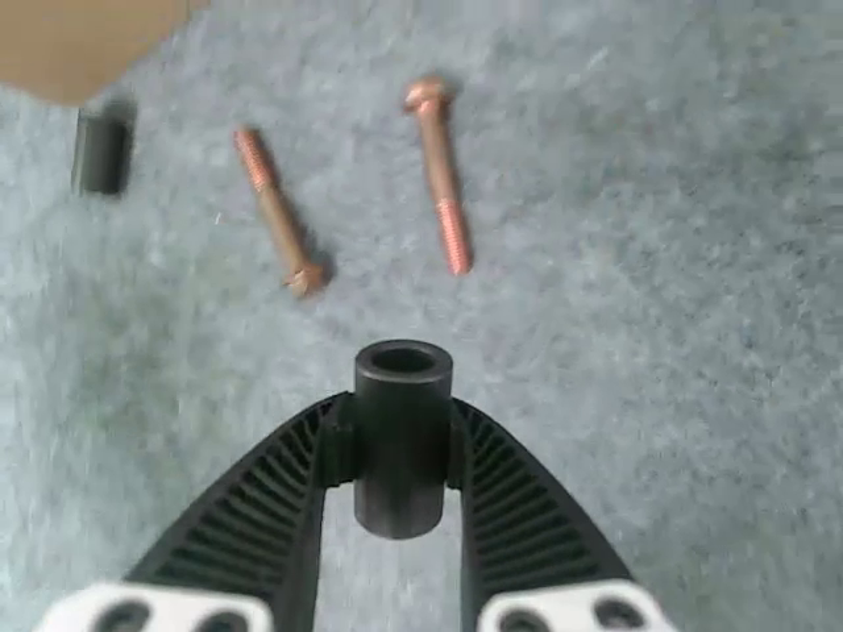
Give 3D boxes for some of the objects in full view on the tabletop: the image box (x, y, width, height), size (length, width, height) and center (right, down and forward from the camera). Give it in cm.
1. copper bolt: [404, 75, 68, 200]; [7.6, 1.6, 1.5]; [0.8, -5.4, 23.4] cm

